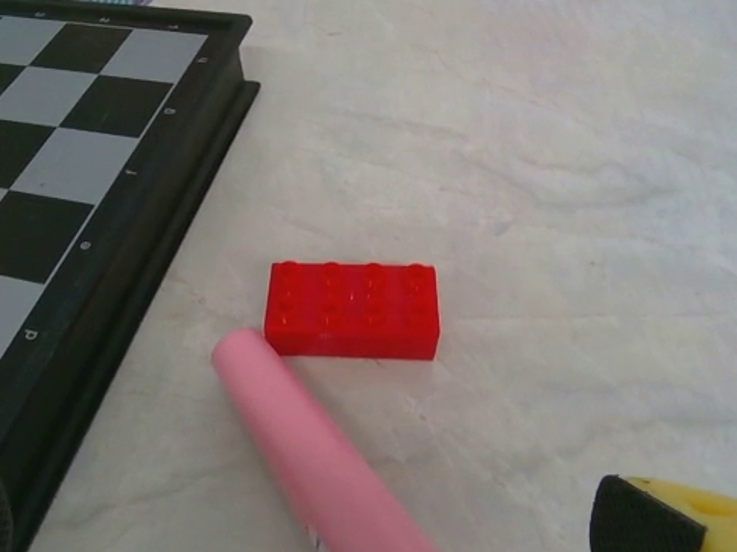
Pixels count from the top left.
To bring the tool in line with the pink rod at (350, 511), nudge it right.
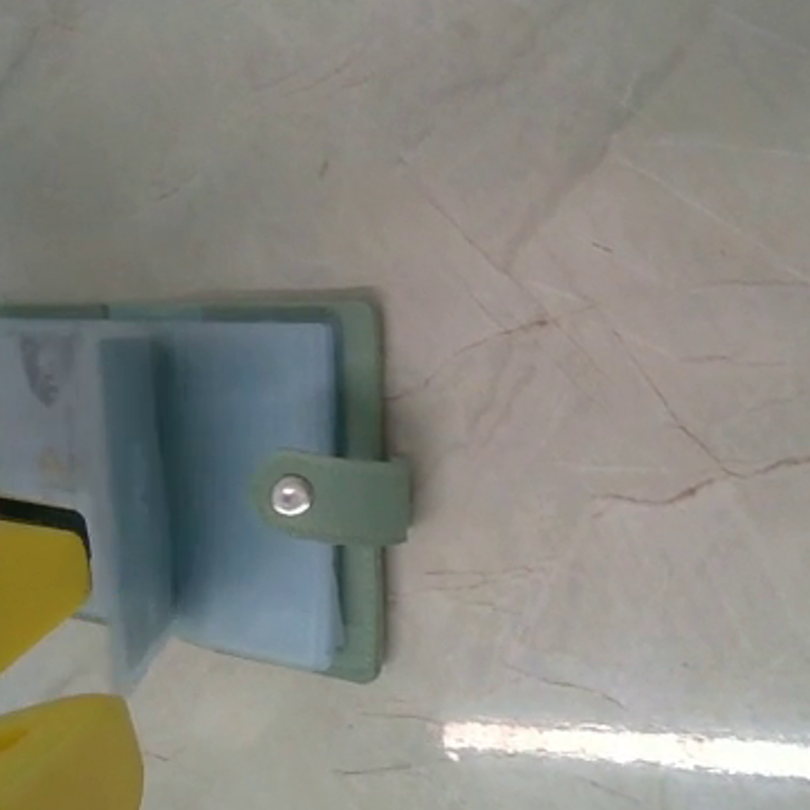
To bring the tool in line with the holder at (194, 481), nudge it left.
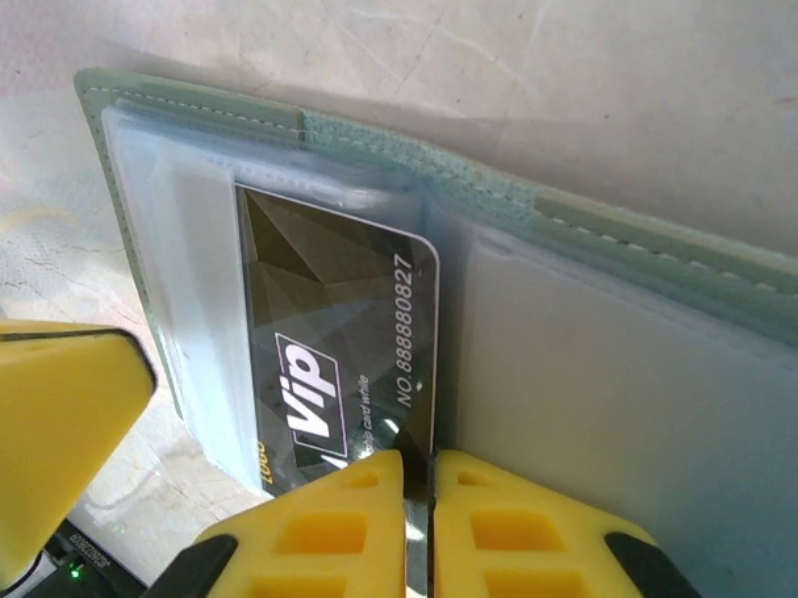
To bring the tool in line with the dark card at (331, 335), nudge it left.
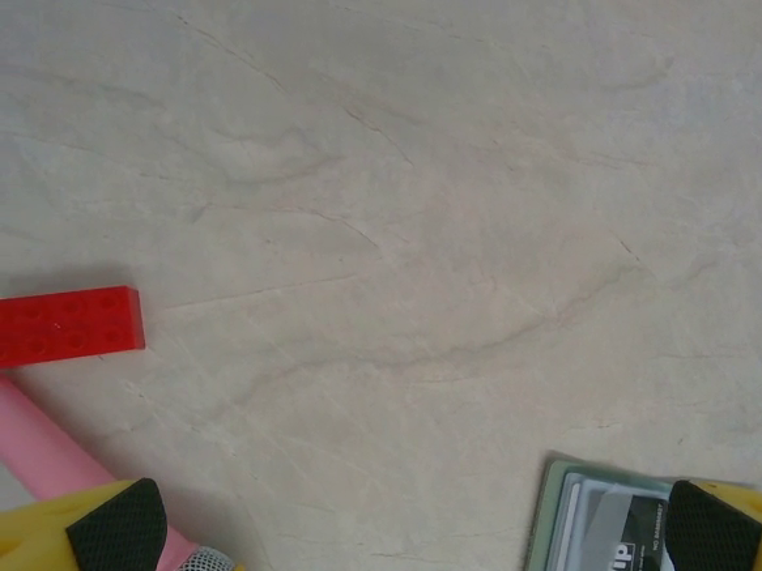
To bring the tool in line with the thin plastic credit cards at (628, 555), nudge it right.
